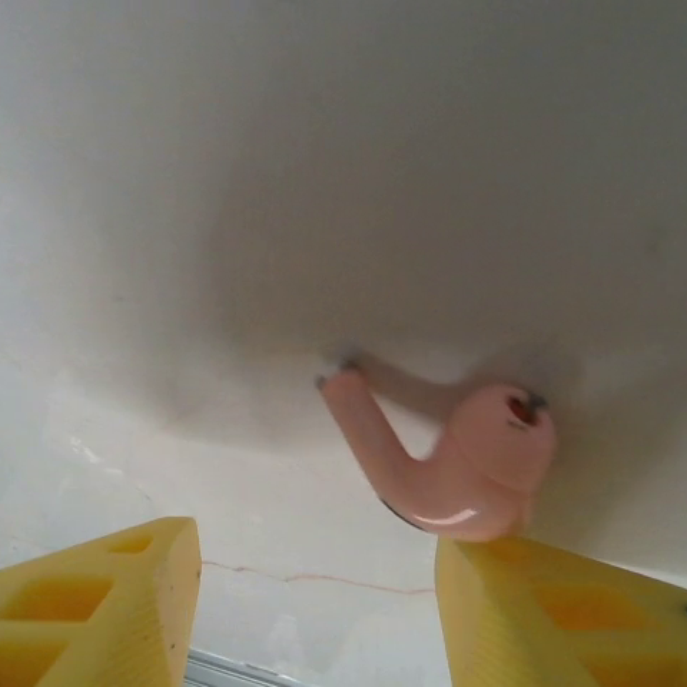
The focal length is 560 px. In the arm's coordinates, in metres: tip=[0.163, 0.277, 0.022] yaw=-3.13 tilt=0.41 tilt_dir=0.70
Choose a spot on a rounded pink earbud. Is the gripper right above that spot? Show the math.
Rounded pink earbud: pixel (471, 493)
Where the gripper would land: (336, 494)
Offset right in the picture ≈ 0.020 m
Offset up in the picture ≈ 0.028 m
Picture right, in the arm's axes = (cos(yaw), sin(yaw)) = (cos(-3.13), sin(-3.13)) = (-1.000, -0.012)
Picture up, in the arm's axes = (-sin(yaw), cos(yaw)) = (0.012, -1.000)
Move = offset right · picture right + offset up · picture up = 0.020 · (-1.000, -0.012) + 0.028 · (0.012, -1.000) = (-0.020, -0.028) m
New position = tip + move = (0.163, 0.277) + (-0.020, -0.028) = (0.143, 0.249) m
Length of the move = √((-0.020)² + (-0.028)²) = 0.034 m
Lined up (within 0.02 m)? 0.034 ≥ 0.02, so no
